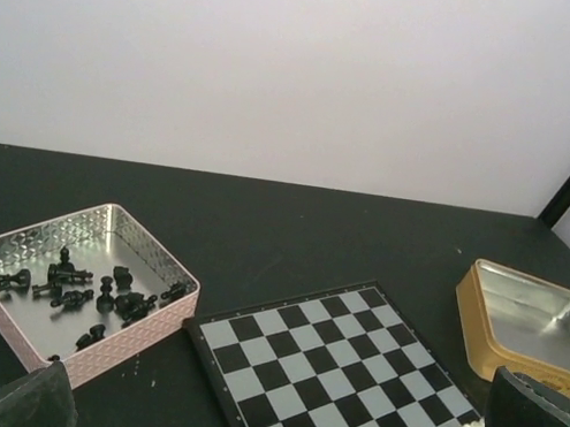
[INFO] the spot at pixel (491, 234) distance from lens: 87.5 cm
[INFO] the spot at pixel (369, 274)-the spot at pixel (256, 189) closer to camera: The spot at pixel (369, 274)
[INFO] lens-to-spot at pixel (141, 84) distance: 67.9 cm
[INFO] range the spot at pixel (256, 189) to the spot at pixel (141, 84): 23.9 cm
[INFO] the spot at pixel (369, 274) → the spot at pixel (491, 234) length: 35.4 cm
